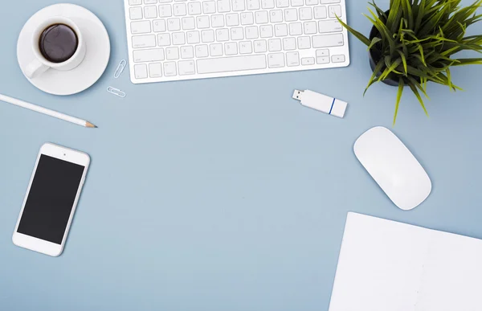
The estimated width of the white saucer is 11.1 centimeters.
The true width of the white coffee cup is 6.4 centimeters.
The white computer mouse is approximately 5.4 centimeters in width.
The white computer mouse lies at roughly 81.3 centimeters from the camera.
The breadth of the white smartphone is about 6.2 centimeters.
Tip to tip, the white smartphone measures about 13.2 centimeters.
